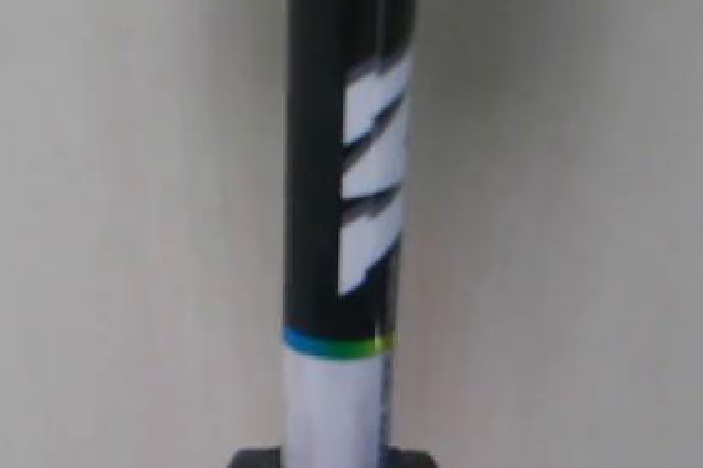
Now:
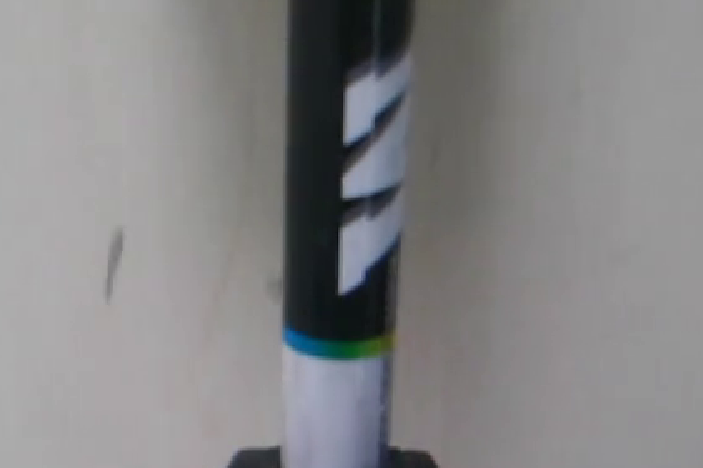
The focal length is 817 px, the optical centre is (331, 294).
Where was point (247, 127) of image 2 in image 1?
out of view
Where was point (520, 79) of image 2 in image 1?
out of view
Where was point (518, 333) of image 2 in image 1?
out of view
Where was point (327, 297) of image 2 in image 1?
moved
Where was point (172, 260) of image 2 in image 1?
out of view
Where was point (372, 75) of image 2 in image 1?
moved
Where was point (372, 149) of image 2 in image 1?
moved
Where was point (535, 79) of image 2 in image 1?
out of view
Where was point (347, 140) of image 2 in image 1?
moved
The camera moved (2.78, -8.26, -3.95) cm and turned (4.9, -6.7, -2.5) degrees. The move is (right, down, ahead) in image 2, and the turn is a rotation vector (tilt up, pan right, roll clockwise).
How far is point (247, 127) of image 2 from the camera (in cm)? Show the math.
Match in image 1: out of view, so can't triangulate
Estimated depth ≈ 14.8 cm
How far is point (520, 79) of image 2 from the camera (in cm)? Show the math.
Match in image 1: out of view, so can't triangulate
Estimated depth ≈ 14.1 cm
